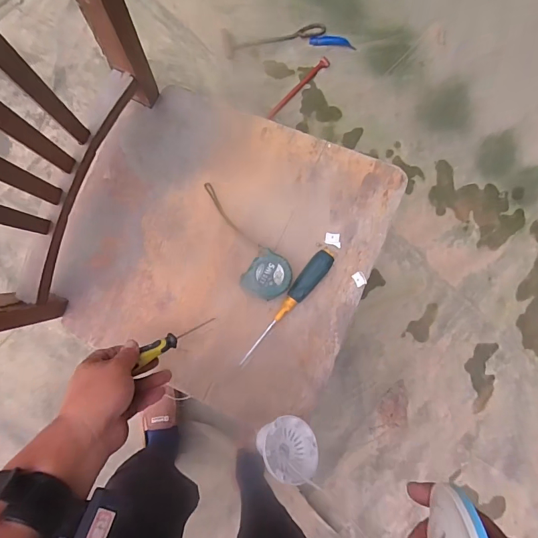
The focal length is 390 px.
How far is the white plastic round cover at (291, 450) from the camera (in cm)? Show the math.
Edges: (288, 415), (288, 485)
Physical span parallel to the image plane ≈ 9.7 cm
Span in the image = 485 − 415 = 70 px
Distance from the camera = focal length × physical span ÷ span in the image = 390 × 9.7 ÷ 70 = 54.0 cm
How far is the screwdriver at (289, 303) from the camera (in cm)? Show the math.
Edges: (329, 249), (243, 364)
Physical span parallel to the image plane ≈ 21.7 cm
Span in the image = √((329 − 243)² + (364 − 249)²) = 144 px
Distance from the camera = focal length × physical span ÷ span in the image = 390 × 21.7 ÷ 144 = 58.8 cm
